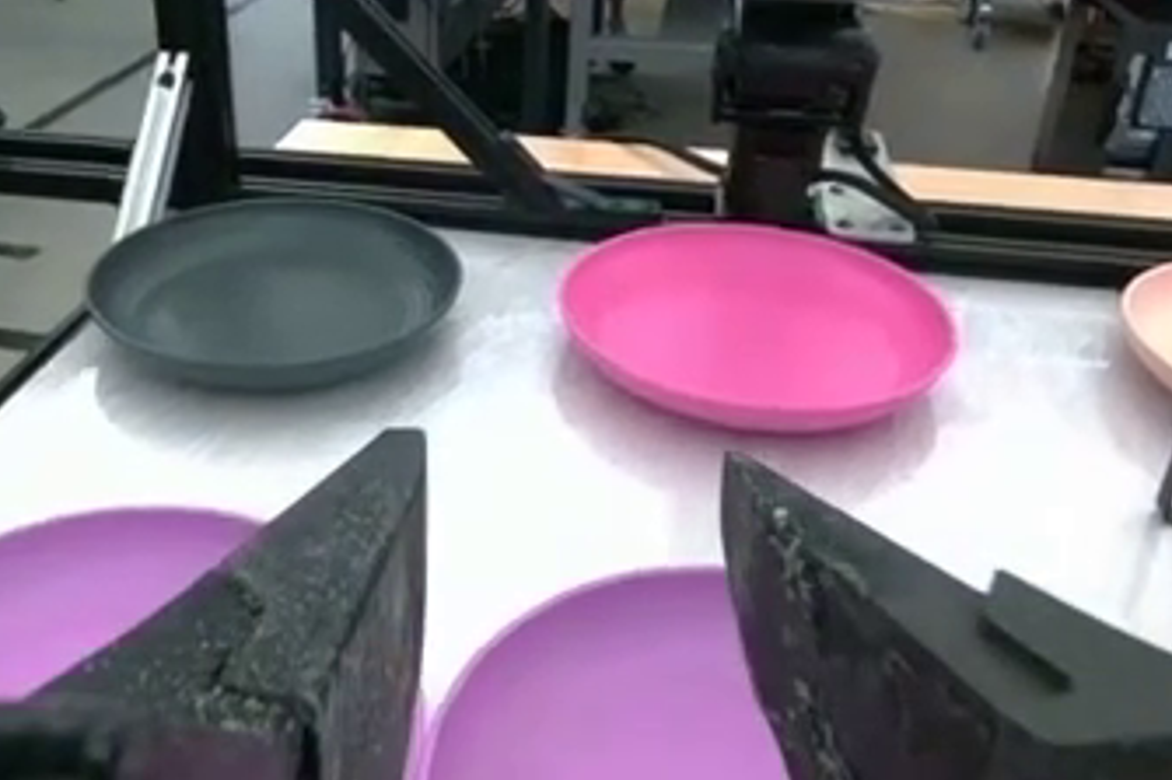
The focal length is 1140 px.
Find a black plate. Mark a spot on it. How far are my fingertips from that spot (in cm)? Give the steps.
Where the fingertips would meet: at (561, 469), depth ~ 10.9 cm
Black plate: at (271, 292), depth ~ 63.3 cm
Forward = object depth - fingertip depth = 63.3 - 10.9 = 52.4 cm
Right of the fingertips ~ -11.1 cm
Down from the fingertips ~ -1.0 cm
Straight-line distance = sqrt(forward**2 + right**2 + down**2) = sqrt(52.4**2 + (-11.1)**2 + (-1.0)**2) = 53.6 cm
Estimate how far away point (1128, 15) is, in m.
2.583
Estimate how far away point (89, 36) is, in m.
3.711
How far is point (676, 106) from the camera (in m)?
3.101
